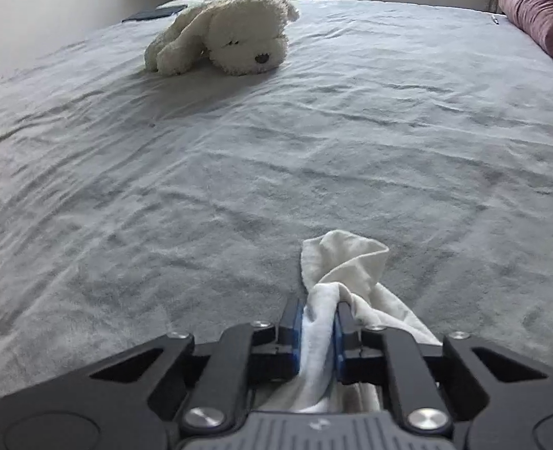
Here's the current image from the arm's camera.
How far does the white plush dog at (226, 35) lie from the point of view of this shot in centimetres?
~48.3 cm.
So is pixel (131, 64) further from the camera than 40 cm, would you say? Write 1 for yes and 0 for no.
1
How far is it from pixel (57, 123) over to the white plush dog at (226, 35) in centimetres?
~26.3 cm.
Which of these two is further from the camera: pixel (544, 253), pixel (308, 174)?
Pixel (308, 174).
